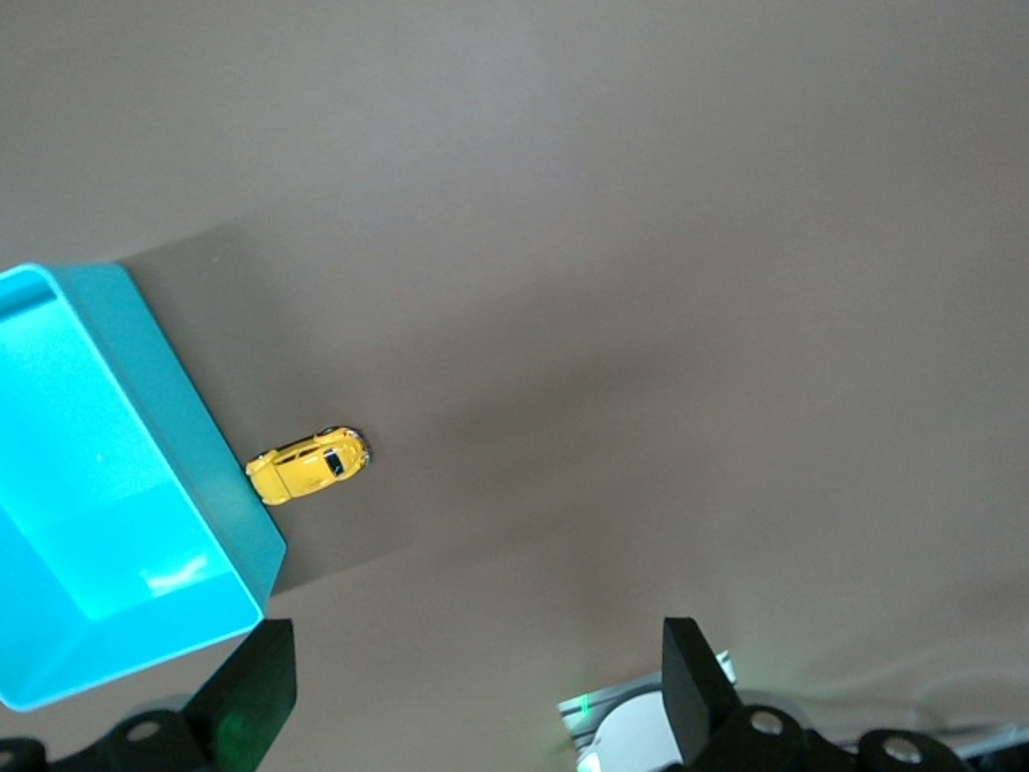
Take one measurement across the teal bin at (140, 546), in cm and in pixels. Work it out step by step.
Actual size ≈ 32.1 cm
Edges: (142, 299), (142, 668)
Size in the image = 668 - 299 = 369 px
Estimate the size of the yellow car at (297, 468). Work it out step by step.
Actual size ≈ 11.0 cm
Edges: (254, 485), (365, 442)
Size in the image = √((365 - 254)² + (485 - 442)²) = 119 px
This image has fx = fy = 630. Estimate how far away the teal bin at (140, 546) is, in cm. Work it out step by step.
Distance from the camera = focal length × actual size / size in the image = 630 × 32.1 / 369 = 54.8 cm
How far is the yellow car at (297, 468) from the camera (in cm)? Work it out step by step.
Distance from the camera = focal length × actual size / size in the image = 630 × 11.0 / 119 = 58.2 cm
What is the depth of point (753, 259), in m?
0.538
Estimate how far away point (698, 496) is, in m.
0.612
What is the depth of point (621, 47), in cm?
47.9
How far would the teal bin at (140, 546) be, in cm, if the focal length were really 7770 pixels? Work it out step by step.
Distance from the camera = focal length × actual size / size in the image = 7770 × 32.1 / 369 = 675.9 cm
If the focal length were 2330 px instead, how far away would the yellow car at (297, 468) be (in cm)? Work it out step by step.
Distance from the camera = focal length × actual size / size in the image = 2330 × 11.0 / 119 = 215.4 cm
